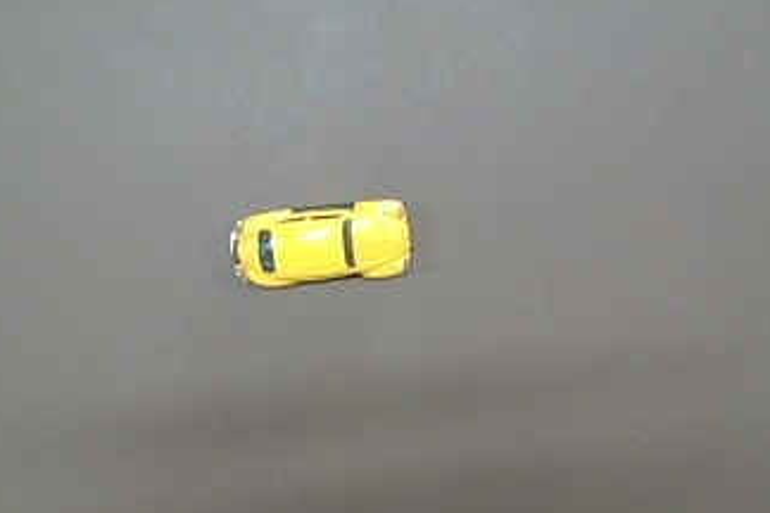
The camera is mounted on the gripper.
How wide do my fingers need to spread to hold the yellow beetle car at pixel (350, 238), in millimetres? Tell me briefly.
That'd be about 43 millimetres.
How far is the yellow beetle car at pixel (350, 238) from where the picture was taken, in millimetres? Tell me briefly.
557 millimetres or so.
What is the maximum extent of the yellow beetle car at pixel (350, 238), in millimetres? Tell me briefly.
It measures roughly 111 millimetres.
